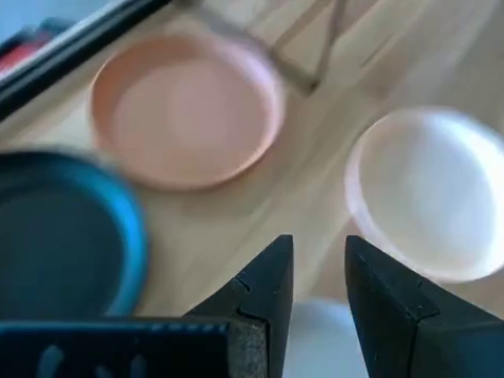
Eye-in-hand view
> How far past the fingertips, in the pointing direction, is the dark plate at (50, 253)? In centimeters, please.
15.0
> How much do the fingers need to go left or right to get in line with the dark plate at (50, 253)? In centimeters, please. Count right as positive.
-21.3
